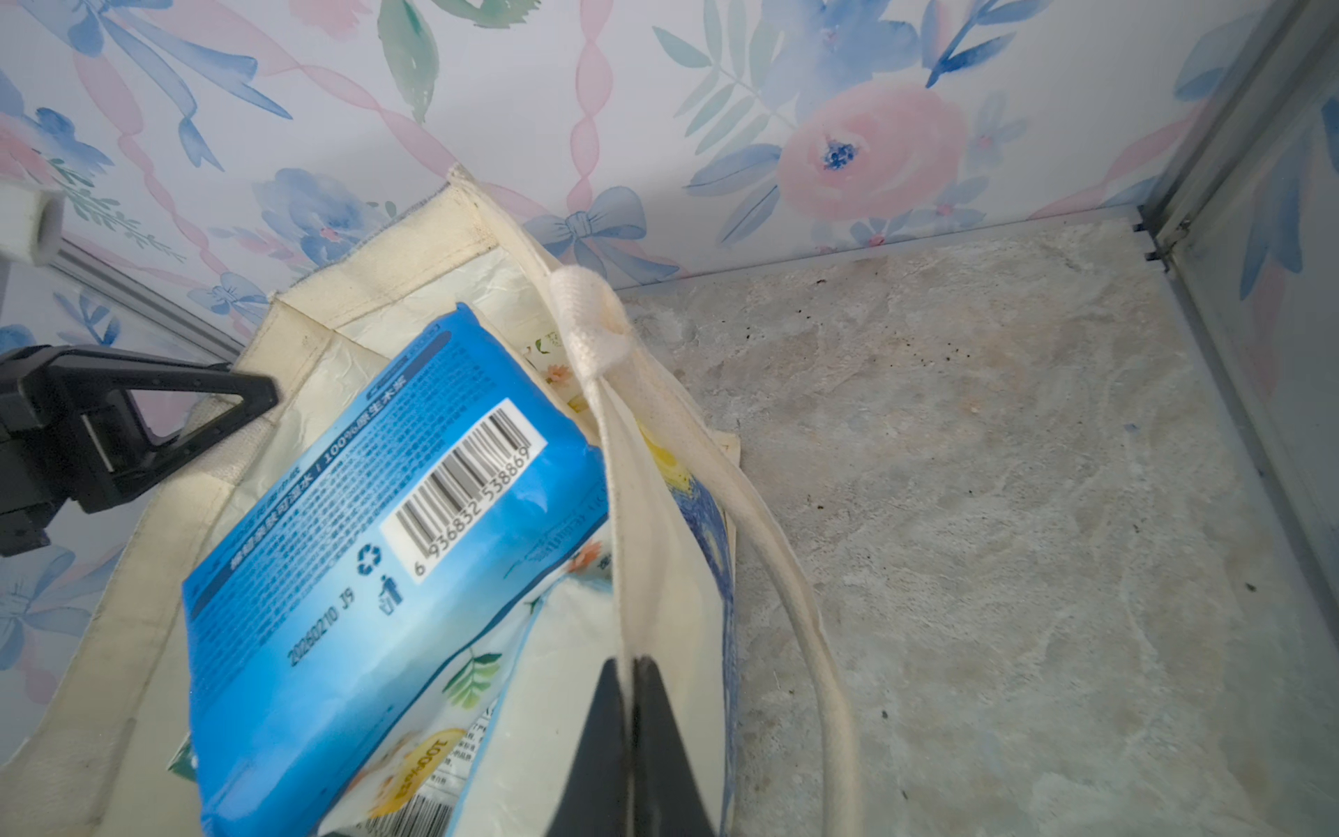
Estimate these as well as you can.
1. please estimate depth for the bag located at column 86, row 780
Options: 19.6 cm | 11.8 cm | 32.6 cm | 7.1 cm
19.6 cm
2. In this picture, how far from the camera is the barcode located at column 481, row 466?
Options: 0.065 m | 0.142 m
0.142 m
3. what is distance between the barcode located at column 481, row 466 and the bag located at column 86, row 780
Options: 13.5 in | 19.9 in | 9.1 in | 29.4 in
9.1 in
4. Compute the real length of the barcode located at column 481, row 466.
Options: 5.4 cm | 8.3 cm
5.4 cm
